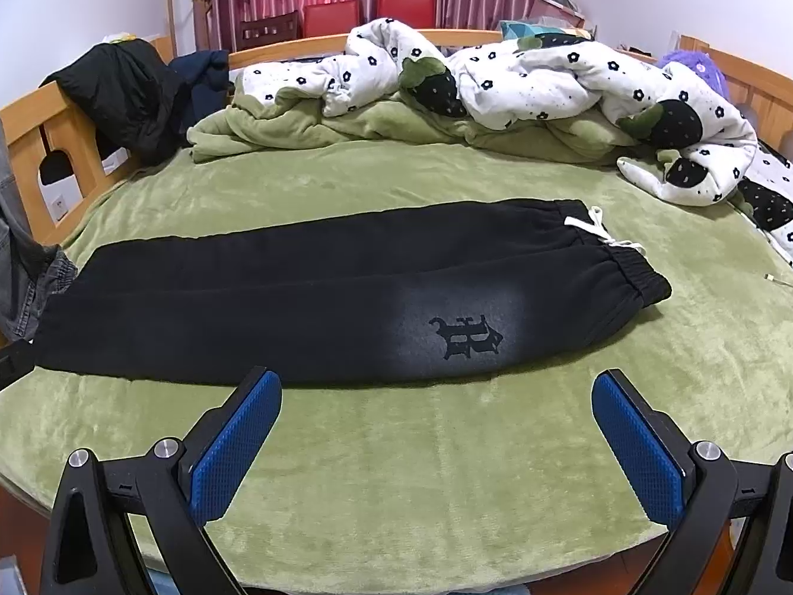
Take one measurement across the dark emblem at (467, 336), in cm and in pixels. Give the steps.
Physical size ≈ 6.1 cm
Endpoints: (442, 338), (500, 334)
Size in the image = sqrt((500 - 442)^2 + (338 - 334)^2) = 58 px
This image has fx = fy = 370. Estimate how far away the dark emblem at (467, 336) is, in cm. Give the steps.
Depth = focal length * physical size / size in the image = 370 * 6.1 / 58 = 38.9 cm
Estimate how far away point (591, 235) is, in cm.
50.0
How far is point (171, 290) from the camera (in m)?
0.44
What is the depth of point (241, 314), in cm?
38.5
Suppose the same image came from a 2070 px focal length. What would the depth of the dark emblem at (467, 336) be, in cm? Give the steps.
Depth = focal length * physical size / size in the image = 2070 * 6.1 / 58 = 217.7 cm
